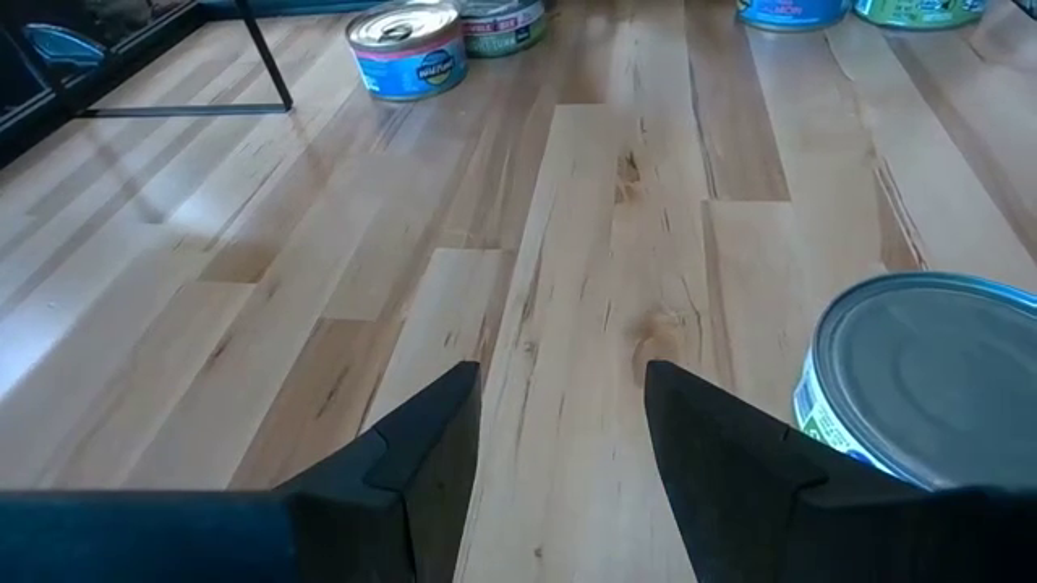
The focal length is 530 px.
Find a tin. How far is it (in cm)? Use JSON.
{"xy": [405, 34], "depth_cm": 36.2}
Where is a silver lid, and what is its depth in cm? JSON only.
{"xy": [927, 334], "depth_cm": 16.5}
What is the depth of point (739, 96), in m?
0.334
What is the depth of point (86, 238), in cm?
31.5
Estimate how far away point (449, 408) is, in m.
0.081
